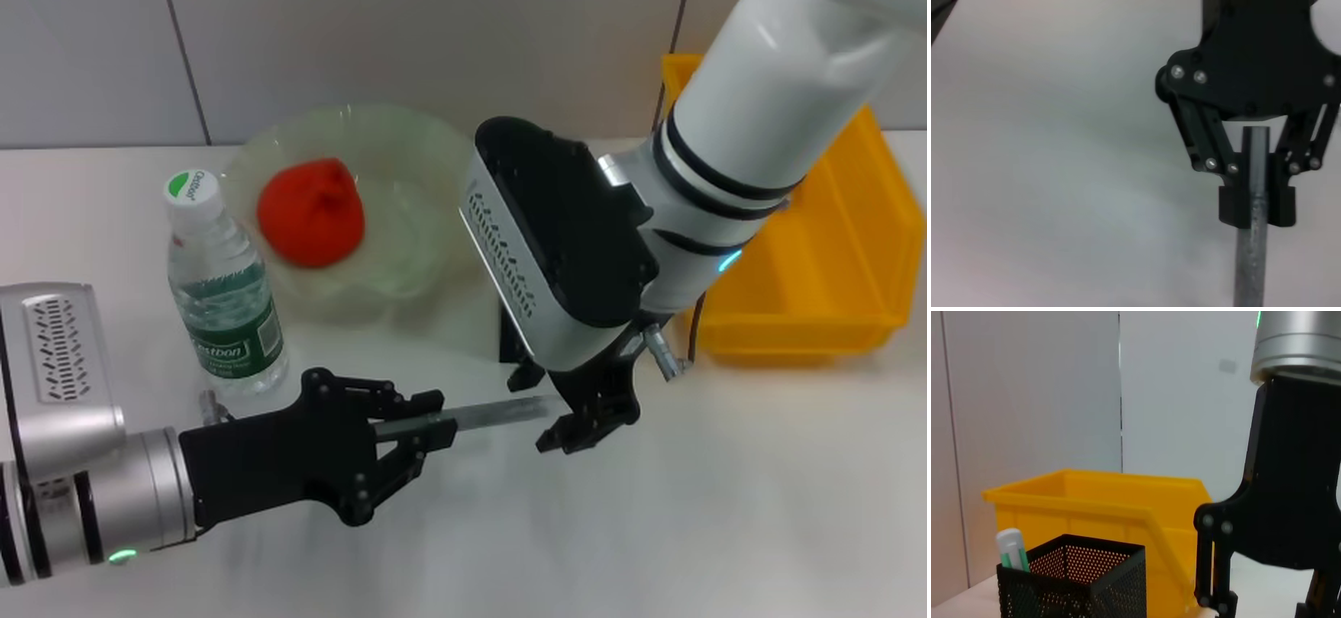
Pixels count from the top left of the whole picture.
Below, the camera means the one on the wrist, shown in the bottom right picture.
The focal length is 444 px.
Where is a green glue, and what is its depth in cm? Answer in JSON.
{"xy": [1014, 551], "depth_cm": 27.9}
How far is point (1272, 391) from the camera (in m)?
0.19
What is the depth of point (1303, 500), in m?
0.19
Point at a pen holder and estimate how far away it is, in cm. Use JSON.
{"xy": [1078, 610], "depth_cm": 26.2}
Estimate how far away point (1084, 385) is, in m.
0.72
